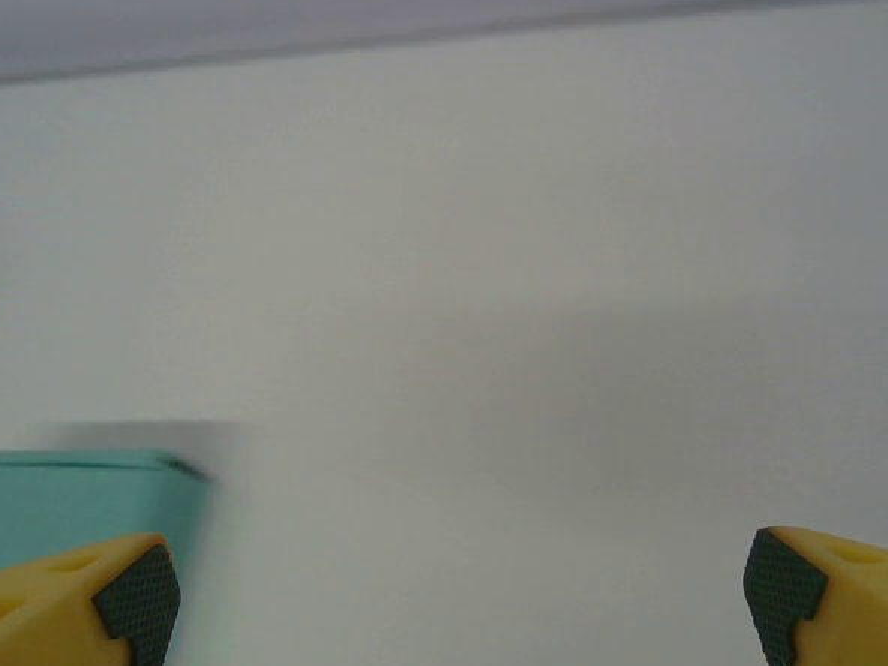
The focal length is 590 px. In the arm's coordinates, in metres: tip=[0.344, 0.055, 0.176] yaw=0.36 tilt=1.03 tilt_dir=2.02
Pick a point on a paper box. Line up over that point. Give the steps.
Paper box: pixel (81, 504)
Where the gripper would land: (522, 648)
Gap right in the image ≈ -0.188 m
Gap up in the image ≈ 0.056 m
Image right, in the arm's axes = (cos(yaw), sin(yaw)) = (cos(0.36), sin(0.36)) = (0.936, 0.352)
Image up, in the arm's axes = (-sin(yaw), cos(yaw)) = (-0.352, 0.936)
Move = gap right × image right + gap up × image up = -0.188 × (0.936, 0.352) + 0.056 × (-0.352, 0.936) = (-0.196, -0.014) m
Target = tip + move = (0.344, 0.055) + (-0.196, -0.014) = (0.148, 0.041) m
Length of the move = √((-0.196)² + (-0.014)²) = 0.196 m
Lined up before moving (within 0.02 m)? 0.196 ≥ 0.02, so no
